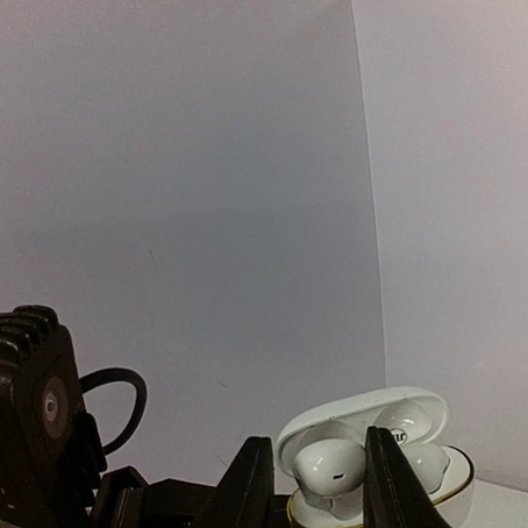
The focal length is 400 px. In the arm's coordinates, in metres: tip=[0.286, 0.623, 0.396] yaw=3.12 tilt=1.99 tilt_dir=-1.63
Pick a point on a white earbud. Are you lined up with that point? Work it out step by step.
White earbud: at (428, 458)
Where the gripper would land if it went straight down: (313, 460)
Error right in the picture ~ 0.033 m
Error up in the picture ~ 0.009 m
Picture right, in the arm's axes = (cos(yaw), sin(yaw)) = (cos(3.12), sin(3.12)) = (-1.000, 0.022)
Picture up, in the arm's axes = (-sin(yaw), cos(yaw)) = (-0.022, -1.000)
Move = error right * picture right + error up * picture up = 0.033 * (-1.000, 0.022) + 0.009 * (-0.022, -1.000) = (-0.033, -0.008) m
New position = tip + move = (0.286, 0.623) + (-0.033, -0.008) = (0.253, 0.615) m
Length of the move = sqrt((-0.033)**2 + (-0.008)**2) = 0.034 m
Lined up (within 0.02 m)? 0.034 >= 0.02, so no
